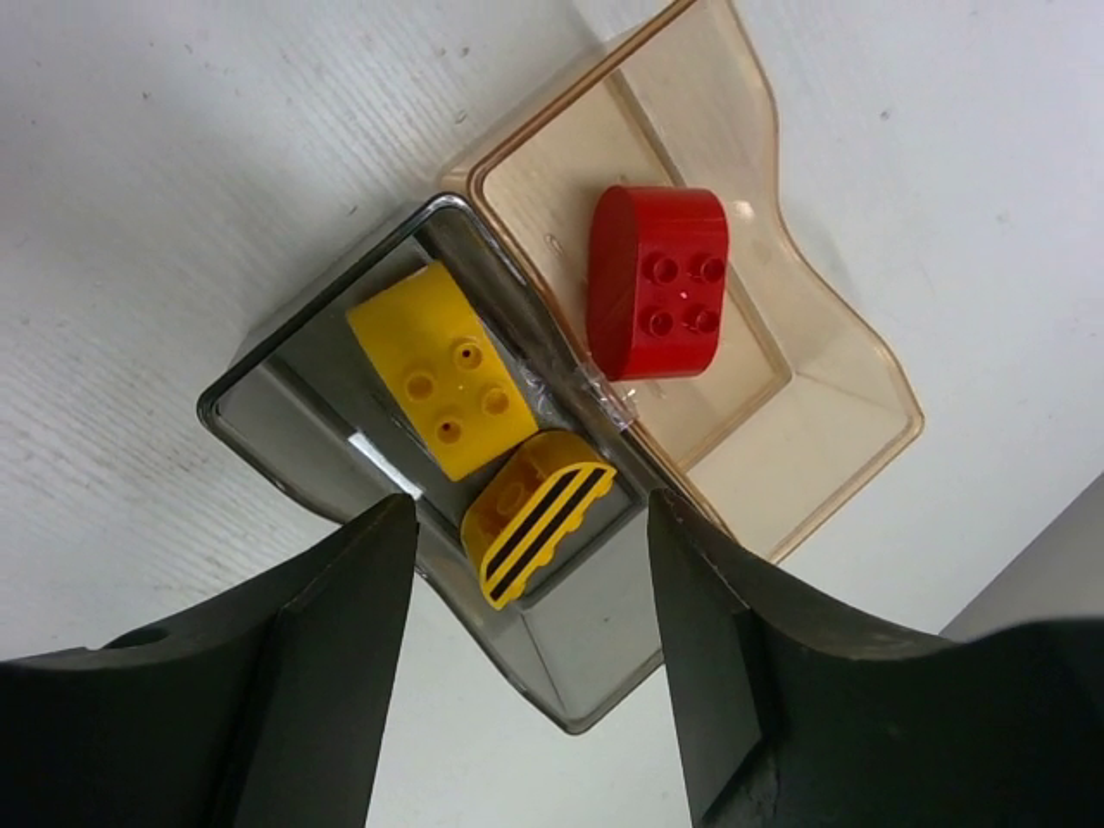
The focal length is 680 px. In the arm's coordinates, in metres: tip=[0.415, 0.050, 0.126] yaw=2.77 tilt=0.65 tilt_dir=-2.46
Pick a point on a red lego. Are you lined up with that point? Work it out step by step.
Red lego: pixel (658, 237)
Going straight down, the gripper lands at: (468, 428)
Gap right in the image ≈ 0.060 m
Gap up in the image ≈ 0.052 m
Image right, in the arm's axes = (cos(yaw), sin(yaw)) = (cos(2.77), sin(2.77)) = (-0.932, 0.363)
Image up, in the arm's axes = (-sin(yaw), cos(yaw)) = (-0.363, -0.932)
Move = gap right * image right + gap up * image up = 0.060 * (-0.932, 0.363) + 0.052 * (-0.363, -0.932) = (-0.075, -0.027) m
New position = tip + move = (0.415, 0.050) + (-0.075, -0.027) = (0.340, 0.023) m
Distance to move = sqrt((-0.075)^2 + (-0.027)^2) = 0.080 m
Lined up (within 0.02 m)? 0.080 >= 0.02, so no
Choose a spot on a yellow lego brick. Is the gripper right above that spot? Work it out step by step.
Yellow lego brick: pixel (420, 332)
Going straight down, the gripper lands at: (468, 428)
Gap right in the image ≈ -0.011 m
Gap up in the image ≈ 0.029 m
Image right, in the arm's axes = (cos(yaw), sin(yaw)) = (cos(2.77), sin(2.77)) = (-0.932, 0.363)
Image up, in the arm's axes = (-sin(yaw), cos(yaw)) = (-0.363, -0.932)
Move = gap right * image right + gap up * image up = -0.011 * (-0.932, 0.363) + 0.029 * (-0.363, -0.932) = (0.000, -0.031) m
New position = tip + move = (0.415, 0.050) + (0.000, -0.031) = (0.415, 0.019) m
Distance to move = sqrt(0.000^2 + (-0.031)^2) = 0.031 m
Lined up (within 0.02 m)? 0.031 >= 0.02, so no
